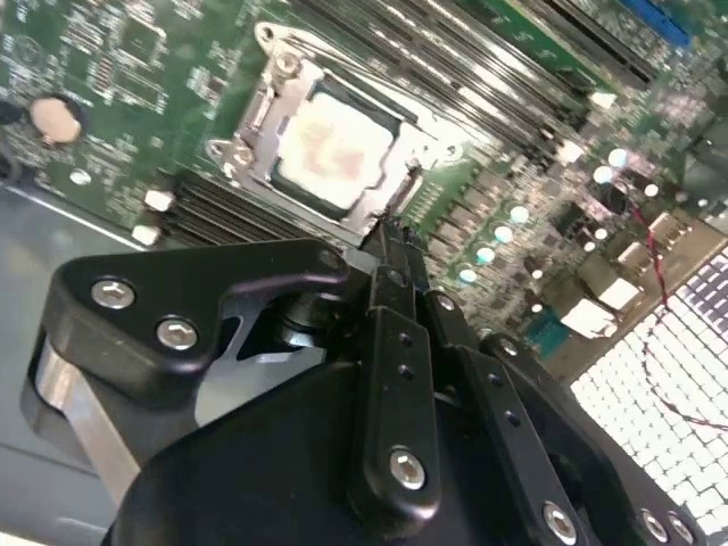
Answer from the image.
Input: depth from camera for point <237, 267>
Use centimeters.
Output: 9.0cm
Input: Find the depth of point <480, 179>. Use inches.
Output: 8.3in
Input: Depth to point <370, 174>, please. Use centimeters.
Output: 20.8cm
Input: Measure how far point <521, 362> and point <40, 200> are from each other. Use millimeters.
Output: 228mm
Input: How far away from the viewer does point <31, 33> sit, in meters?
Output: 0.185m
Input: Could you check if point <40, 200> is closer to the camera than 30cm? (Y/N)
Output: Y
